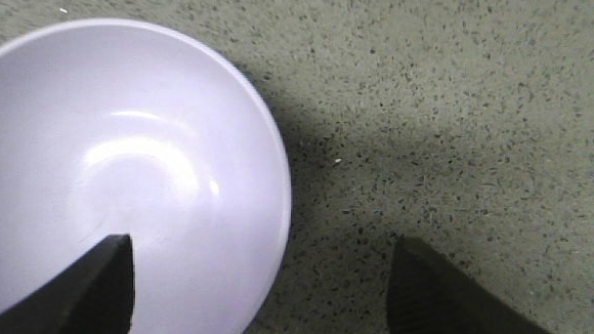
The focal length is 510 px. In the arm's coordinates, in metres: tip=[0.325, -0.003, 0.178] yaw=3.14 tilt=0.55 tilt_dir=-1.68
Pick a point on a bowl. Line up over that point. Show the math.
Bowl: at (92, 129)
Where the gripper would land: (249, 260)
Offset right in the picture ~ -0.068 m
Offset up in the picture ~ 0.054 m
Picture right, in the arm's axes = (cos(yaw), sin(yaw)) = (cos(3.14), sin(3.14)) = (-1.000, 0.002)
Picture up, in the arm's axes = (-sin(yaw), cos(yaw)) = (-0.002, -1.000)
Move = offset right * picture right + offset up * picture up = -0.068 * (-1.000, 0.002) + 0.054 * (-0.002, -1.000) = (0.068, -0.054) m
Target = tip + move = (0.325, -0.003) + (0.068, -0.054) = (0.393, -0.057) m
Distance to move = sqrt(0.068**2 + (-0.054)**2) = 0.087 m
Lined up already (within 0.02 m)? 0.087 >= 0.02, so no
